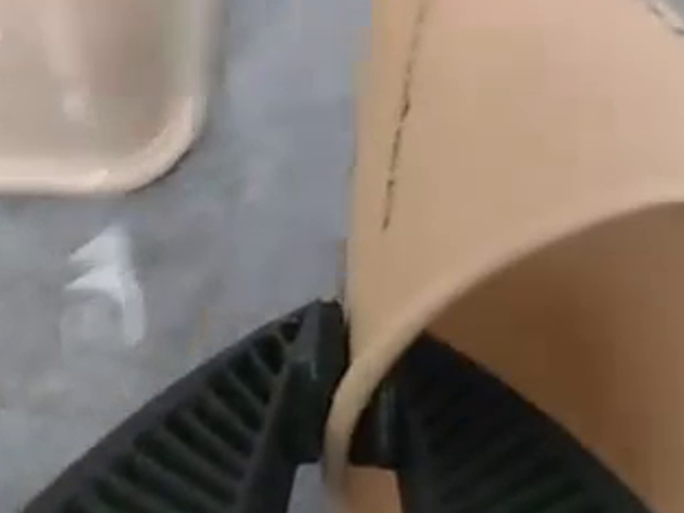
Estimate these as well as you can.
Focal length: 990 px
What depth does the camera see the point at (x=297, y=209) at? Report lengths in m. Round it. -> 0.20 m
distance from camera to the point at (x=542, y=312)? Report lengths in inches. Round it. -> 7 in
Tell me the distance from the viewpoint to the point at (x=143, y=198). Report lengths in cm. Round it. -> 20 cm
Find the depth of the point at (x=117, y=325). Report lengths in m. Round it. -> 0.19 m
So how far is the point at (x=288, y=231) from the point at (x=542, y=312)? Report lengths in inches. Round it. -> 2 in
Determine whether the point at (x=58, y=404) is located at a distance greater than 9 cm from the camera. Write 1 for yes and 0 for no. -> 1
